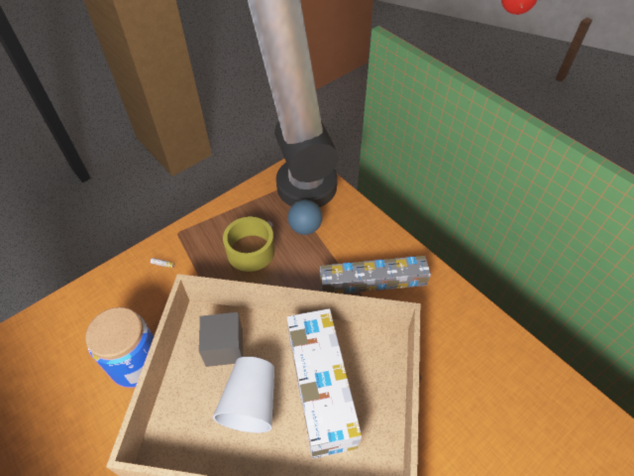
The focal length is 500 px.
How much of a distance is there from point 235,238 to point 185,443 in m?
0.373

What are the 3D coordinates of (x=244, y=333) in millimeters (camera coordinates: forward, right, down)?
(835, -123, 161)

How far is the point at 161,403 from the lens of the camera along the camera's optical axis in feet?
2.509

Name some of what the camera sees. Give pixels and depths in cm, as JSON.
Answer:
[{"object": "block", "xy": [220, 339], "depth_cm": 76.3}, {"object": "cup", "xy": [248, 397], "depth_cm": 68.8}, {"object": "box", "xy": [323, 385], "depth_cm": 71.1}]

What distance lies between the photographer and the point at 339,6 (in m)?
2.449

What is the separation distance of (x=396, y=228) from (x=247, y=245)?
0.293 metres

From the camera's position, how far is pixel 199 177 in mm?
2333

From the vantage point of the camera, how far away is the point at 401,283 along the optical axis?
87.6cm

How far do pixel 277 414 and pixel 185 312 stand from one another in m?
0.241

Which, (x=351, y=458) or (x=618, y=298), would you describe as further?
(x=618, y=298)

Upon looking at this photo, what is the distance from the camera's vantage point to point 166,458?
2.351 feet

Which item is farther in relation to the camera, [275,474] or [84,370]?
[84,370]

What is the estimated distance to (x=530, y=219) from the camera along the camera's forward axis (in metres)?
0.972

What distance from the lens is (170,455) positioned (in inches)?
28.31

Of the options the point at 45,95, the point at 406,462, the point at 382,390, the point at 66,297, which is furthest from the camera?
the point at 45,95

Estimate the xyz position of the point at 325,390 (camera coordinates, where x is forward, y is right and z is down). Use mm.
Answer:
(707, 12, 217)

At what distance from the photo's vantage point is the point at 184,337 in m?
0.831

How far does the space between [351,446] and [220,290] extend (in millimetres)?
321
